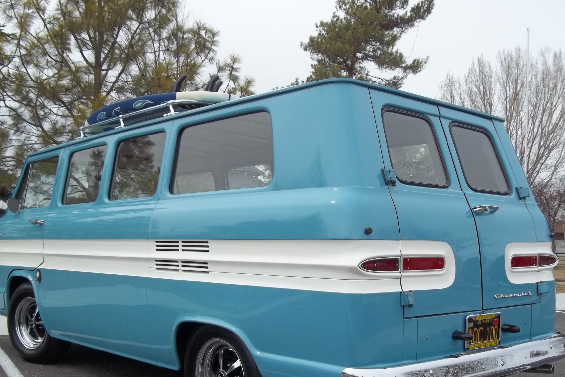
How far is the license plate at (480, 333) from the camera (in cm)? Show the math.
Edge pixels: (483, 313), (483, 347)
Real size ≈ 15.7 cm
Size in pixels = 347 - 313 = 34 px
Focal length ≈ 630 px
Depth = focal length × real size / size in pixels = 630 × 15.7 / 34 = 290.9 cm
